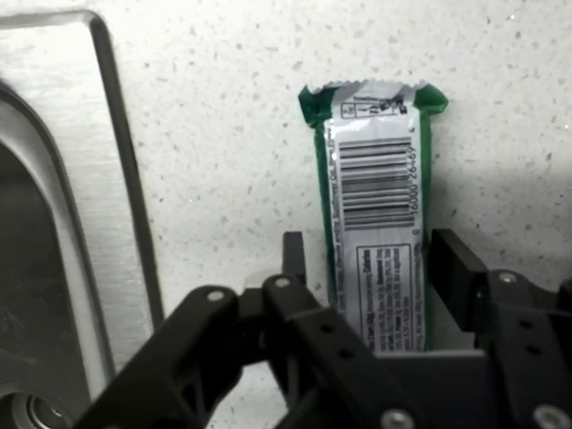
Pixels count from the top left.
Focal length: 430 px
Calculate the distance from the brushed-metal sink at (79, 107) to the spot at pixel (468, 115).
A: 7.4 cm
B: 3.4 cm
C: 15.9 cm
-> C: 15.9 cm
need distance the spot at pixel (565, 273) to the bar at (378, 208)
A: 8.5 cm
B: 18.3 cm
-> A: 8.5 cm
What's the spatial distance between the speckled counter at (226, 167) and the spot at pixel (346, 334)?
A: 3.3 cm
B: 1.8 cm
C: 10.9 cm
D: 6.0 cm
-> C: 10.9 cm
